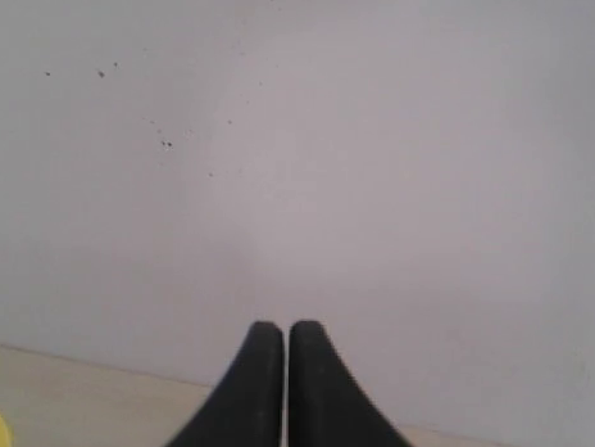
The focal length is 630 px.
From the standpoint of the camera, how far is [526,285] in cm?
65.0

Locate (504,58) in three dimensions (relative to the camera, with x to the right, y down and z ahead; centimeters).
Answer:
(20.2, -16.1, 61.5)

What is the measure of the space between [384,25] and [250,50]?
6.19 inches

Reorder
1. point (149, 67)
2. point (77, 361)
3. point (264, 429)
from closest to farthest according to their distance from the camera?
point (264, 429) < point (149, 67) < point (77, 361)

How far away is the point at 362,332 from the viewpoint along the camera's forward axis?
73.6 cm

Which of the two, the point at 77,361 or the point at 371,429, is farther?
the point at 77,361

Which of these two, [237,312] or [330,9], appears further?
[237,312]

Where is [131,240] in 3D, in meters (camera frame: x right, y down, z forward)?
(-0.222, 0.023, 0.847)

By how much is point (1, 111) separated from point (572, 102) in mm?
734

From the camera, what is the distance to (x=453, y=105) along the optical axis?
0.64 meters

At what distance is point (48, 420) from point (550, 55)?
688 millimetres

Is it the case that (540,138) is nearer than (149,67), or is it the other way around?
(540,138)

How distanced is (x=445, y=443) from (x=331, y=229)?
10.39 inches

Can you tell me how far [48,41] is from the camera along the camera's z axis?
82.6 centimetres

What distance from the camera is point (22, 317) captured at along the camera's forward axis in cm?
97.2

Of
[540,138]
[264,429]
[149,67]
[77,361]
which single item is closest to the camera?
[264,429]

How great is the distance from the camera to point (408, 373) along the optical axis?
0.72 meters

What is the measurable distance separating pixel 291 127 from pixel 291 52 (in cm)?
8.4

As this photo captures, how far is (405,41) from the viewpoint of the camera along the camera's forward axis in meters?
0.65

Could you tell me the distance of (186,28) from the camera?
0.74 meters

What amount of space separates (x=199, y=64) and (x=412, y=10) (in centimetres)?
25.8

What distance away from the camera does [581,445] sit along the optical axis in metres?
0.66

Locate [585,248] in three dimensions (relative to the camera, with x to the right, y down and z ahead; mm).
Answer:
(279, 24, 621)
